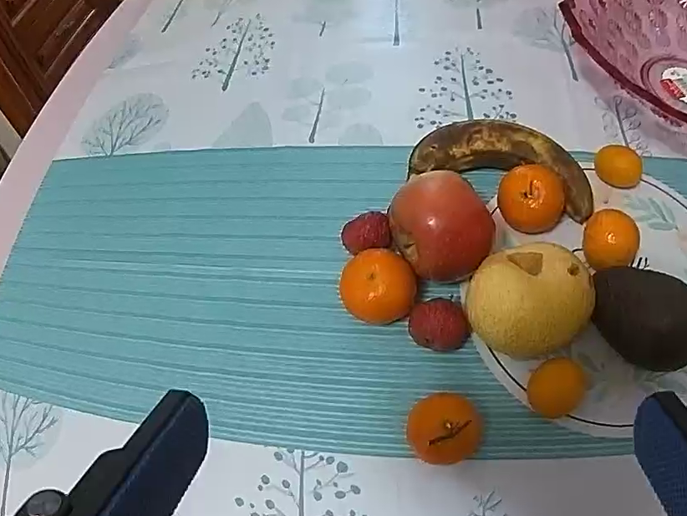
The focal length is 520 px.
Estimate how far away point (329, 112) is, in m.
0.418
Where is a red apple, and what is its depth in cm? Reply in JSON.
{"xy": [444, 229], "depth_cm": 29.0}
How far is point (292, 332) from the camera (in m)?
0.317
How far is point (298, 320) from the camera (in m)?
0.321
